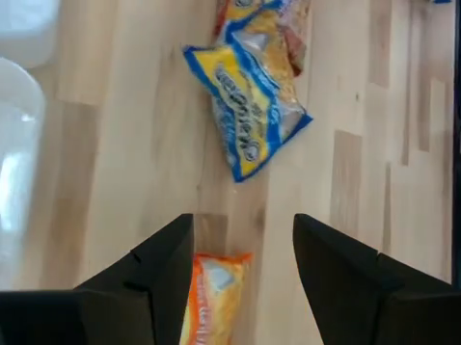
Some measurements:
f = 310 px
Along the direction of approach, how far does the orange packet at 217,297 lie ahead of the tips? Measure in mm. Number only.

117

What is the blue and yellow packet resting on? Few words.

On the wooden tabletop

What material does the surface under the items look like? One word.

Wood

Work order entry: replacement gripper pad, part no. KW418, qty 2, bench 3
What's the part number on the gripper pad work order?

The part number is KW418.

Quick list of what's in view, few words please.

Snack-style packets, whitish containers, black gripper fingers, tabletop

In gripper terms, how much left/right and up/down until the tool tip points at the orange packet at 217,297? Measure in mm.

left: 9; down: 134

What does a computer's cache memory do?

It keeps frequently used data close to the processor so it can be accessed faster.

